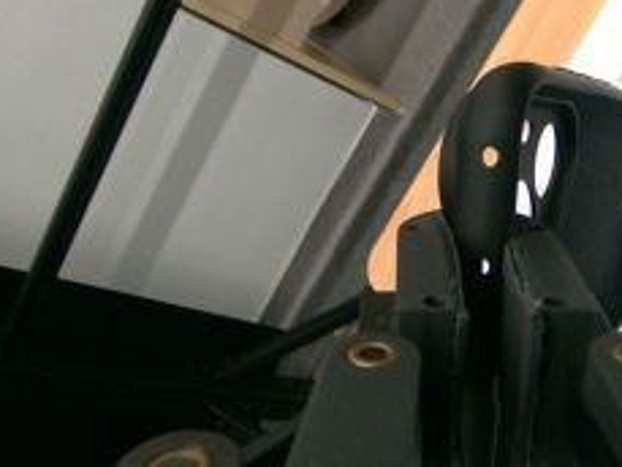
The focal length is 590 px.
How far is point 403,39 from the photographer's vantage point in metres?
1.619

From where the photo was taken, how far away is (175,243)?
4.916 feet

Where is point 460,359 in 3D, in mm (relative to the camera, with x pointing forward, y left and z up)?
(78, -20, -17)

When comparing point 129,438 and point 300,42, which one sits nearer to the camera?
point 129,438

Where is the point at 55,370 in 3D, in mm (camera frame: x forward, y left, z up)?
(1184, 462, -254)

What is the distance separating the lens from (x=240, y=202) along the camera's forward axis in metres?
1.501

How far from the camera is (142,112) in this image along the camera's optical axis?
1.318 meters

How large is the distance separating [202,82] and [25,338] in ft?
1.989

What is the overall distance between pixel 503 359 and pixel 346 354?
0.094 ft

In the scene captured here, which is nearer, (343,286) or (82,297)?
(82,297)

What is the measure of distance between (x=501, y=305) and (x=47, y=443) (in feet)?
4.025

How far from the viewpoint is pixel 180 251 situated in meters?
1.513

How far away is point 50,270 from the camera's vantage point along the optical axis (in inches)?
43.68

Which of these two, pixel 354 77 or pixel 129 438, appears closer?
pixel 129 438

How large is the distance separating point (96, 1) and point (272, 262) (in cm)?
75.0

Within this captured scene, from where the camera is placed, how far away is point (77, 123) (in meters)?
1.278

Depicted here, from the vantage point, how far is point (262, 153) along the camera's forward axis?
1457mm
